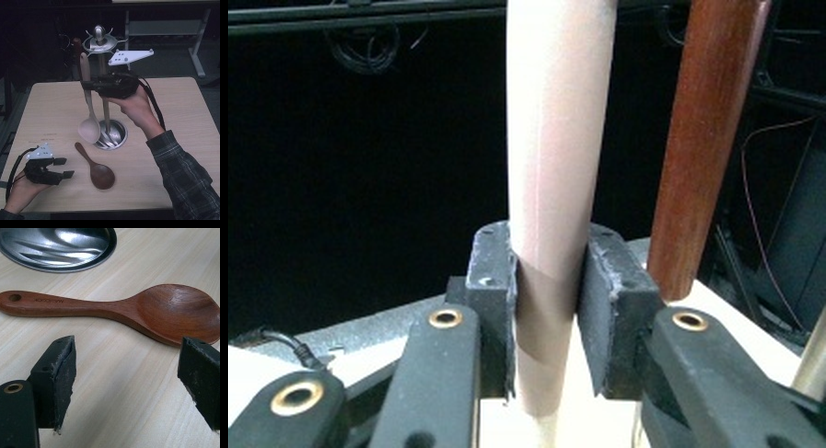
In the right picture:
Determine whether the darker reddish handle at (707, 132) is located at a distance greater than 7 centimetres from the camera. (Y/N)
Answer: Y
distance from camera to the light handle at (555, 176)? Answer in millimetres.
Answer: Around 78 millimetres.
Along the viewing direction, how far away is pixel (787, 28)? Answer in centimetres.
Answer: 109.7 centimetres or so.
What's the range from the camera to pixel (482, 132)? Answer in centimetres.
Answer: Maybe 103.8 centimetres.
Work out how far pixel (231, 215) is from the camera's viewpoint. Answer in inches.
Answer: 35.4 inches.
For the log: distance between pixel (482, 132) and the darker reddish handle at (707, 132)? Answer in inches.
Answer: It comes to 37.6 inches.
